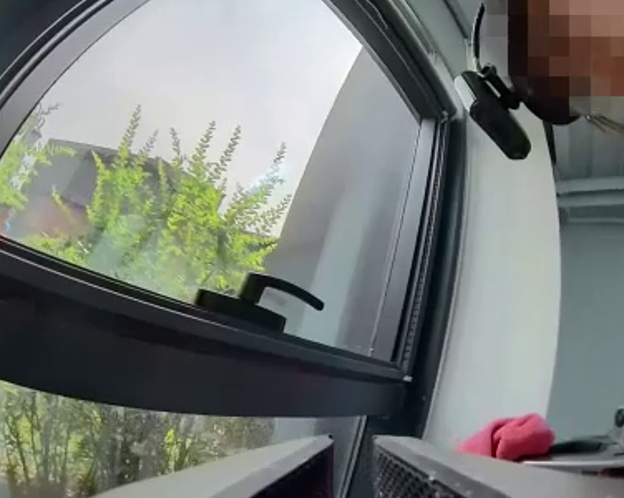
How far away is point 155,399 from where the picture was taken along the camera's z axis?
180mm

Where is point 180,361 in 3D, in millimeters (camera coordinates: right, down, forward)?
(-122, 94, 200)

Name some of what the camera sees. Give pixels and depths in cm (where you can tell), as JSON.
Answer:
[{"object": "glass", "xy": [140, 218]}, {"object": "cloth", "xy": [507, 437], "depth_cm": 12.8}]

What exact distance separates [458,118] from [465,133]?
0.062 metres

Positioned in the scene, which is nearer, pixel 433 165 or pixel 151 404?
pixel 151 404

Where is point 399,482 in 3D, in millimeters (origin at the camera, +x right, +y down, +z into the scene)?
(30, 83, 61)

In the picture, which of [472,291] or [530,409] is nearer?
[530,409]

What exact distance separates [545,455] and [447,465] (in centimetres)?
19.7

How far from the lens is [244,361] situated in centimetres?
23.8

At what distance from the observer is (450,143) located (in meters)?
0.655

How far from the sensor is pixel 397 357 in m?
0.450

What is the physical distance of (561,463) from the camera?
8.7cm

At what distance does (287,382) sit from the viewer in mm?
268

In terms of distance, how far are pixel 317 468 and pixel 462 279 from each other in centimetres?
54.5

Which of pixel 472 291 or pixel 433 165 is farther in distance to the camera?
pixel 433 165

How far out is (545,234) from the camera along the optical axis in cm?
39.8

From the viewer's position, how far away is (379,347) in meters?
0.481

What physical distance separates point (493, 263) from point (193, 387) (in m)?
0.577
